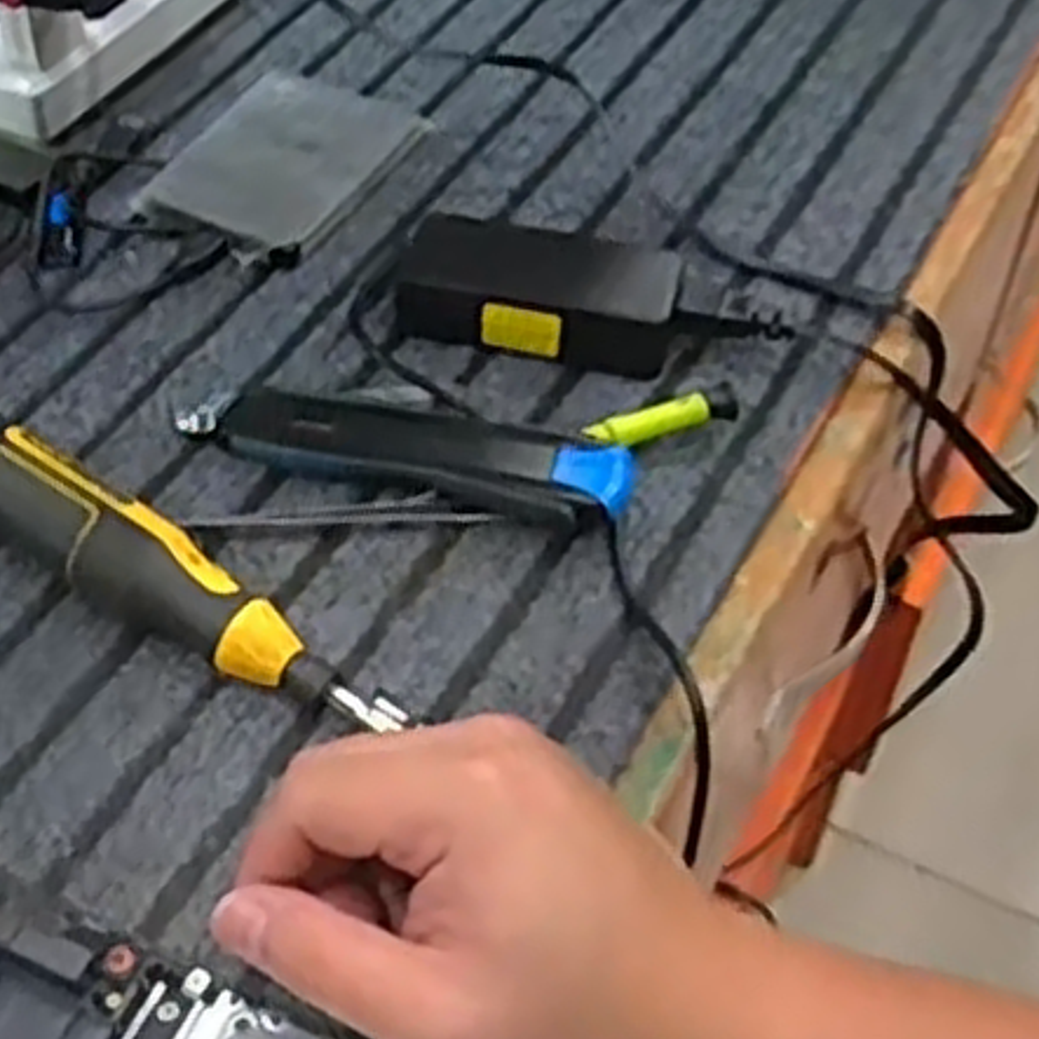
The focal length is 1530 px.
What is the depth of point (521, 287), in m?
0.586
